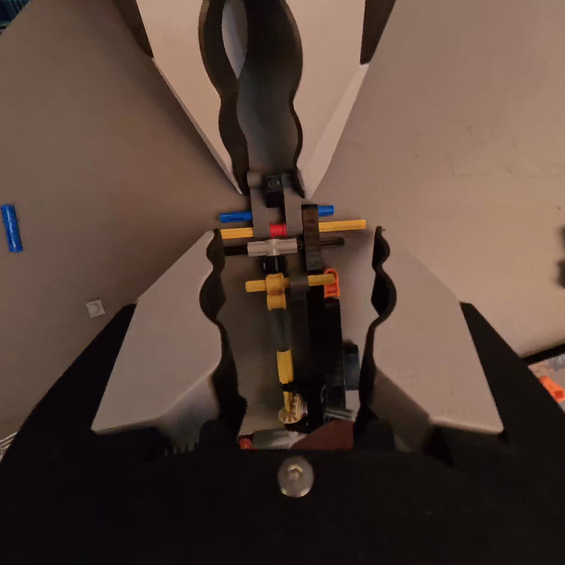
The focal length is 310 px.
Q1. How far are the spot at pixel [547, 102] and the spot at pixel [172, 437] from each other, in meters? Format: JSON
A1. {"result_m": 0.204}

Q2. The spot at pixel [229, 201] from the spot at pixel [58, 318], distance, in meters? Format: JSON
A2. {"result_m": 0.111}

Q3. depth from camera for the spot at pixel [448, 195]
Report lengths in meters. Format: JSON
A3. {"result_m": 0.149}

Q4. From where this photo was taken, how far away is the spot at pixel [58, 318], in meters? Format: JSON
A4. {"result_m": 0.175}

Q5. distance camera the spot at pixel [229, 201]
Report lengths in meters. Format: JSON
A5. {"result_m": 0.158}

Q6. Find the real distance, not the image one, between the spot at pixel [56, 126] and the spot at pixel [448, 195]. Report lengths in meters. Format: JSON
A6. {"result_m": 0.201}

